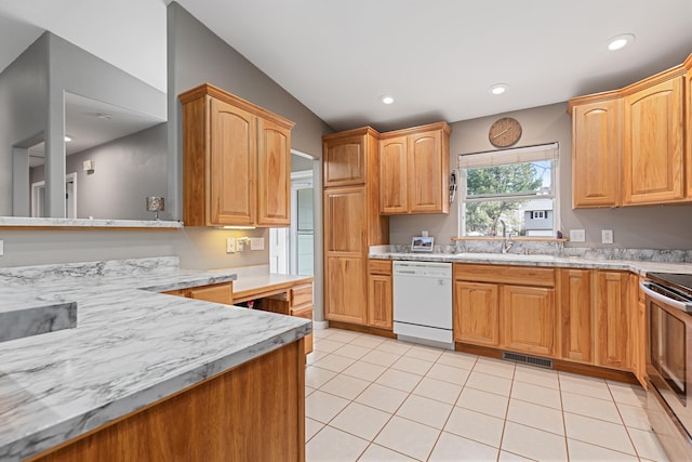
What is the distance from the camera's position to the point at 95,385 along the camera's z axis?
0.56 metres

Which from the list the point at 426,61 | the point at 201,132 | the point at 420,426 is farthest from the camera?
the point at 426,61

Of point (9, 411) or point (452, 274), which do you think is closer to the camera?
point (9, 411)

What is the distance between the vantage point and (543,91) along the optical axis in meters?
3.11

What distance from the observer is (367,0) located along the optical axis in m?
2.31

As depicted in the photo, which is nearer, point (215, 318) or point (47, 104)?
point (215, 318)

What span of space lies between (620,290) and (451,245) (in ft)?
5.23

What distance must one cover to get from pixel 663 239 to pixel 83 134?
4.81 m

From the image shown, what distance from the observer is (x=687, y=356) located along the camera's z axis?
151 cm

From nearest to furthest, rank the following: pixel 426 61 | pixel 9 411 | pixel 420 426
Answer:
pixel 9 411
pixel 420 426
pixel 426 61

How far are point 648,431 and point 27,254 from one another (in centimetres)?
372

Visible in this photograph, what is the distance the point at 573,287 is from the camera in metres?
2.67

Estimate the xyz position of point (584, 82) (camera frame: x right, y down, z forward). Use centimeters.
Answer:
(211, -131, 292)

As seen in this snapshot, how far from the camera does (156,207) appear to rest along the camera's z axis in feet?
8.18

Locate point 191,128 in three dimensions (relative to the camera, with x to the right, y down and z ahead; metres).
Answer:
(-1.16, -0.77, 2.48)

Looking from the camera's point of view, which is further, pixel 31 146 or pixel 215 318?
pixel 31 146

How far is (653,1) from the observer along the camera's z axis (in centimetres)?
209

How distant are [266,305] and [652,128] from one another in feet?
11.1

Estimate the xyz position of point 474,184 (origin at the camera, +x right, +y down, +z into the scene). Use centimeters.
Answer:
(147, -53, 380)

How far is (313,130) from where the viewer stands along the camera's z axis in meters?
3.88

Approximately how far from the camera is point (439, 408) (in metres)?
2.22

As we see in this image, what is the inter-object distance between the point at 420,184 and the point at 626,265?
1919 mm

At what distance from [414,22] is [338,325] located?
3.15 m
